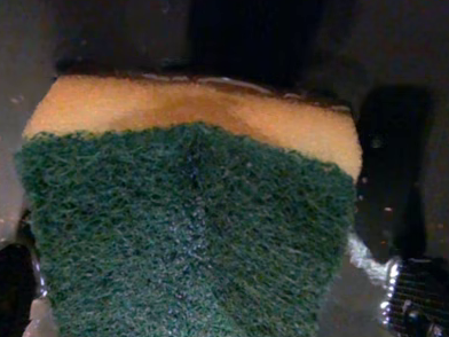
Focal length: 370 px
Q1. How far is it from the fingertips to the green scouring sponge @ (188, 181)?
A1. 35mm

